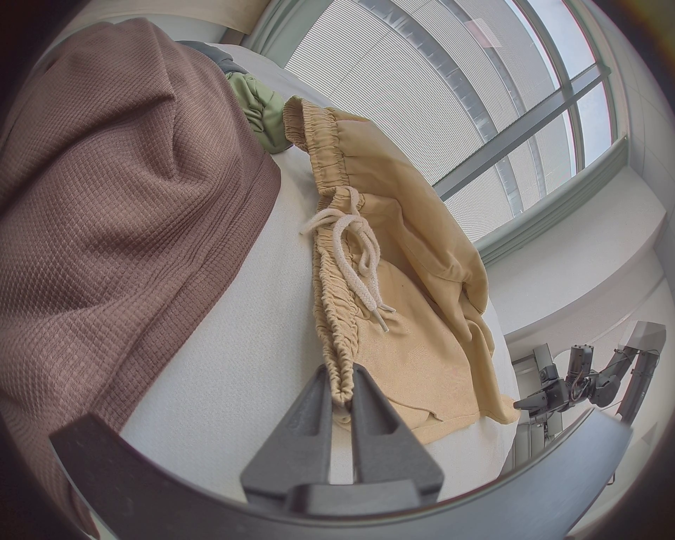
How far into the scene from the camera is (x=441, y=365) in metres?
0.171

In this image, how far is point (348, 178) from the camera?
14.1 cm

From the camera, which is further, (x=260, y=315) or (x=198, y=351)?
(x=260, y=315)

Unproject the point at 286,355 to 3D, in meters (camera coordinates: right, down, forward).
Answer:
(-0.027, 0.046, 0.090)

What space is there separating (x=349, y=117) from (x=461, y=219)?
168.0cm

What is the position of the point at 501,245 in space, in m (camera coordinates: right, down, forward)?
(1.597, -0.238, 1.384)

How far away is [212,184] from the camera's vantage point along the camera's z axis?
0.080 metres

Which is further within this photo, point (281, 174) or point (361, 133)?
point (281, 174)

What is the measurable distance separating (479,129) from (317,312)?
163.4 centimetres

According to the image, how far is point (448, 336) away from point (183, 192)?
26.5cm

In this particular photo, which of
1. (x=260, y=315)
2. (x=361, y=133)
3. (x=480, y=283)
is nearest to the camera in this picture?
(x=260, y=315)

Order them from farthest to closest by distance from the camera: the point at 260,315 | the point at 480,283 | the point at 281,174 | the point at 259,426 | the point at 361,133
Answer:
the point at 480,283 → the point at 281,174 → the point at 361,133 → the point at 260,315 → the point at 259,426

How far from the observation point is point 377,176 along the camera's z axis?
0.448 ft

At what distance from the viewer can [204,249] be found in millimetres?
77

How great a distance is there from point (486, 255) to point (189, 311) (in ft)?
6.959

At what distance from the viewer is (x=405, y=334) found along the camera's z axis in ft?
0.477

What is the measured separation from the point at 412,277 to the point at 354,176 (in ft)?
0.370

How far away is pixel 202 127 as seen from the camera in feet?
0.248

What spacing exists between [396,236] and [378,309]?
0.073m

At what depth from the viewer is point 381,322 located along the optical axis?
12.0 cm

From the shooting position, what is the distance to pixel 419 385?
5.20 inches

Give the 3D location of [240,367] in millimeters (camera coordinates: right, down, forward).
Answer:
(-45, 46, 73)

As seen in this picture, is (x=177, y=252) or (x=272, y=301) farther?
(x=272, y=301)
